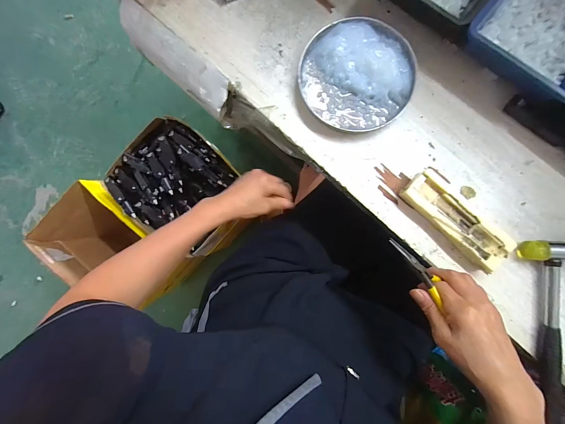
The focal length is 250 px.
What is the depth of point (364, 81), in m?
0.31
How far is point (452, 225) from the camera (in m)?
0.30
